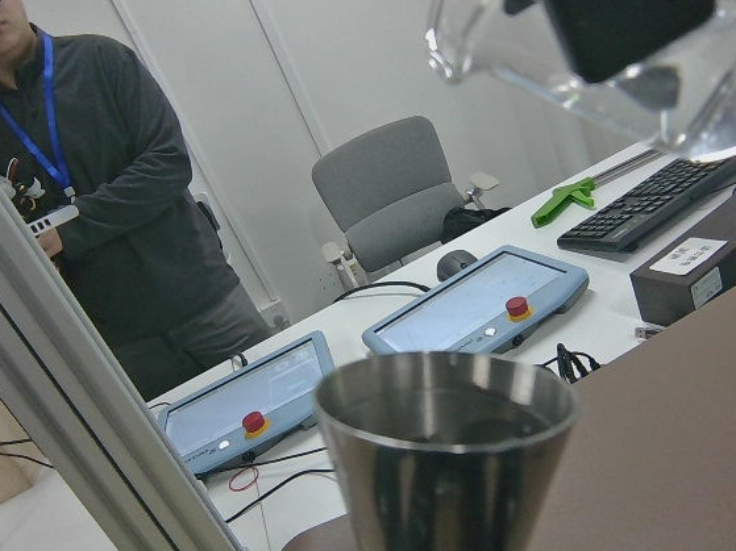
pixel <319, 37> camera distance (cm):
227
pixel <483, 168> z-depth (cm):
260
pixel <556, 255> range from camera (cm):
99
